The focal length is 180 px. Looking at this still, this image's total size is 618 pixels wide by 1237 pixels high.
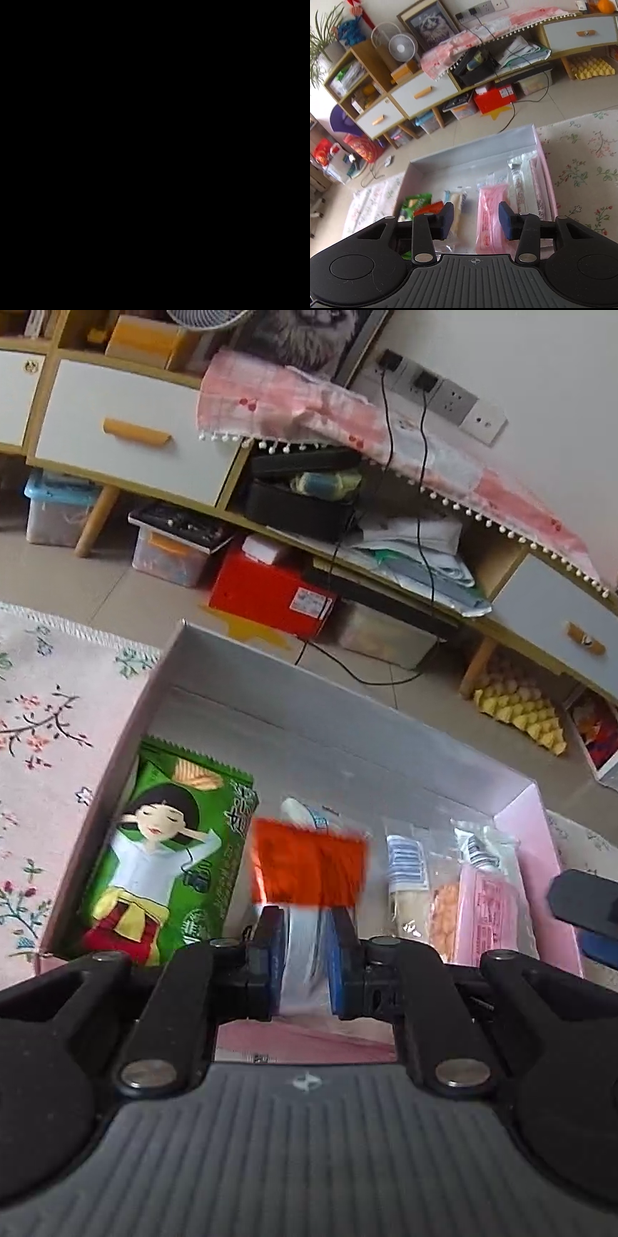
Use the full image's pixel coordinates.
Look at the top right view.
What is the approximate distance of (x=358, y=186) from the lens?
1.342 metres

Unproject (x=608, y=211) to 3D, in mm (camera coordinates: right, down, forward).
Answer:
(178, 69, 155)

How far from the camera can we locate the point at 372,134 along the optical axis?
118.4 centimetres

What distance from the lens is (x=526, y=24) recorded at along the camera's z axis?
25.20 inches

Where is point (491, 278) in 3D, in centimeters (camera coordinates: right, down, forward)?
(0.8, 3.9, 4.5)

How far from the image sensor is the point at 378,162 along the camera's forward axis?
4.515ft

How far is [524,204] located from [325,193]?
266.6cm

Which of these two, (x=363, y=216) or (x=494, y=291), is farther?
(x=363, y=216)

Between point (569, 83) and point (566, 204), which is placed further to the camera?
point (569, 83)

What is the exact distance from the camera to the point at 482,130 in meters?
0.941

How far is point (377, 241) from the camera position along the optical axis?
61mm

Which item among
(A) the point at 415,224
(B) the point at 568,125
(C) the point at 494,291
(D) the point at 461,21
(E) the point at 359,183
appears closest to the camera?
(C) the point at 494,291

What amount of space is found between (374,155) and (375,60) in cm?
80.7

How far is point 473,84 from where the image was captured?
0.909 meters

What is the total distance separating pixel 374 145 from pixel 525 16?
4.658 ft

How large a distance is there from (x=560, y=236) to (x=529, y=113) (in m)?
0.869

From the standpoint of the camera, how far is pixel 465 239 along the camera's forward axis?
234 millimetres
